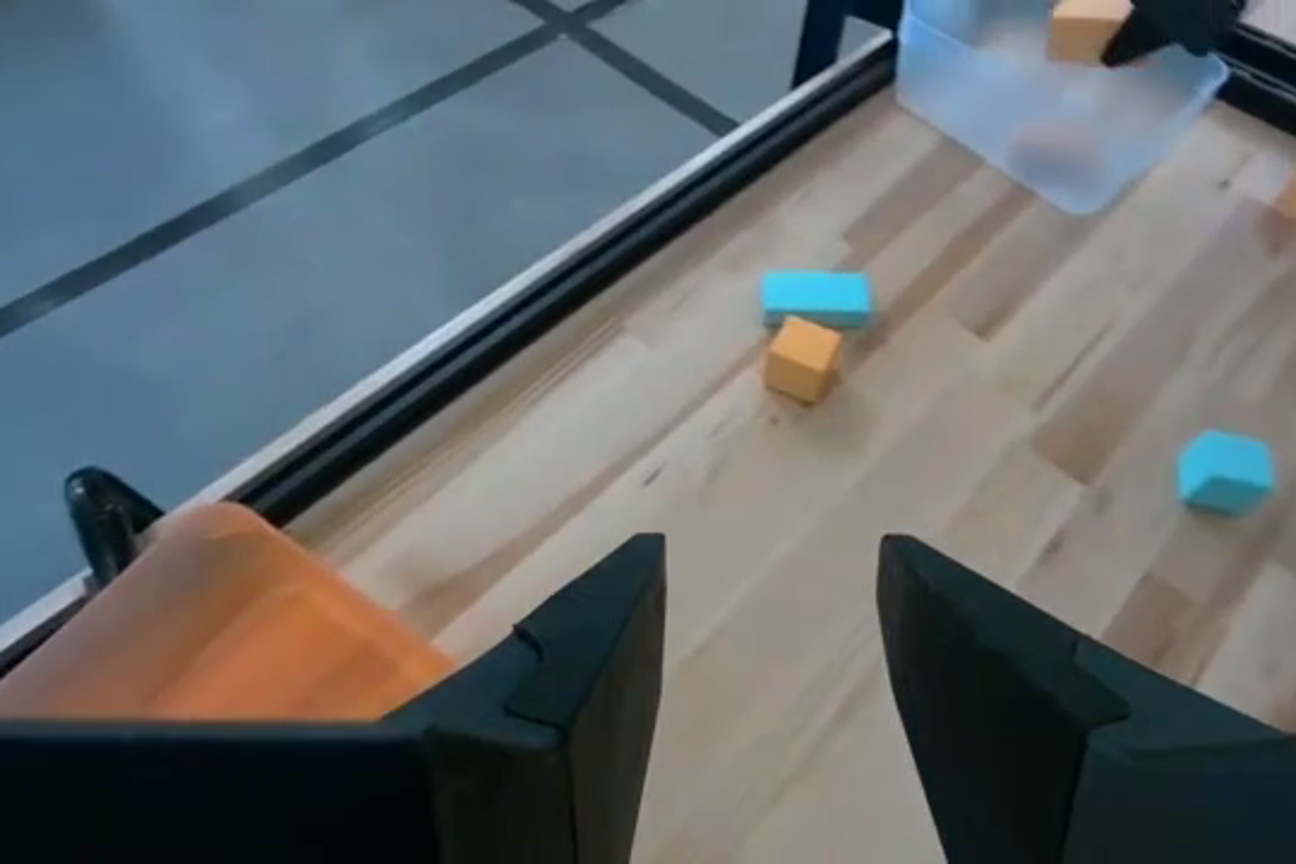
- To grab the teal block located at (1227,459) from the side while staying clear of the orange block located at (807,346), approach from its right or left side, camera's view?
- Right
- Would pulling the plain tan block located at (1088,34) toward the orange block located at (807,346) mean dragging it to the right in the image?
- No
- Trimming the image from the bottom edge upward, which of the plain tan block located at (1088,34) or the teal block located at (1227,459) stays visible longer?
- The plain tan block
